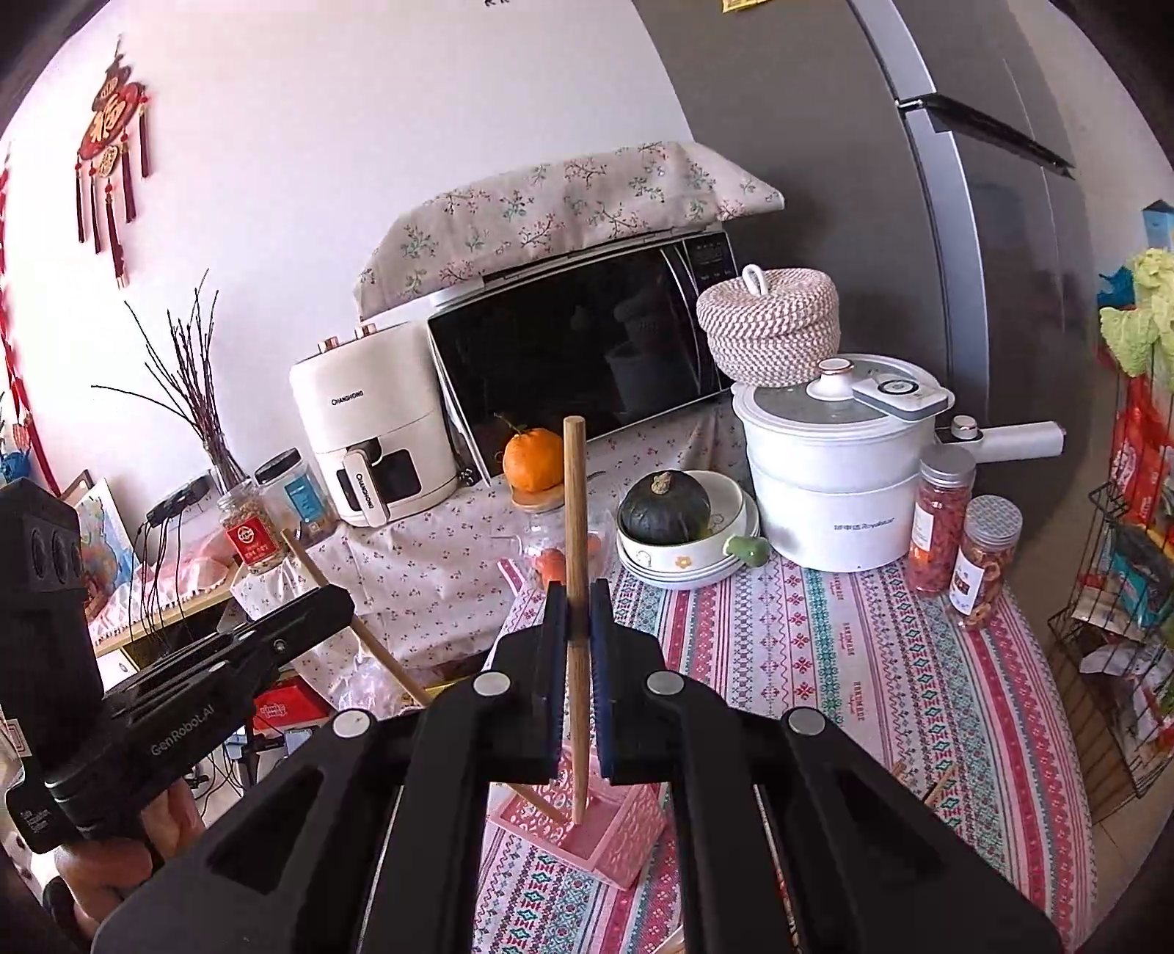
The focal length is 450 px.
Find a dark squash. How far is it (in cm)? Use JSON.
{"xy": [666, 508], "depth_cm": 47.8}
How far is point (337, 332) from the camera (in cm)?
77.6
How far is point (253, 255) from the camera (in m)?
0.667
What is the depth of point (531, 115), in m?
0.685
